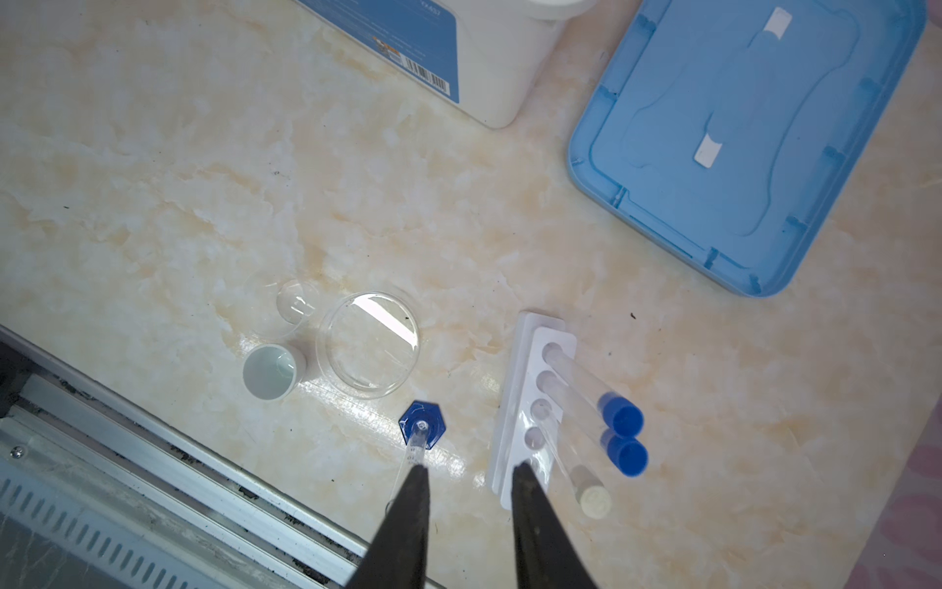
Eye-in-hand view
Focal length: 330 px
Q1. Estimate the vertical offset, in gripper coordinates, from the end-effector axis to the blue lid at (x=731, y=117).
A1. Up by 3.5 in

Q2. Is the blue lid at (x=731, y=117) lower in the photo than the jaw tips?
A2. No

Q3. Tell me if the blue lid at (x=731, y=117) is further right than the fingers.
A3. Yes

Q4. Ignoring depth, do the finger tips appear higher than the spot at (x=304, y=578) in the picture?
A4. Yes

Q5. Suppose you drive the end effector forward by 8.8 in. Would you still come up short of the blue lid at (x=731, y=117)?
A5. Yes

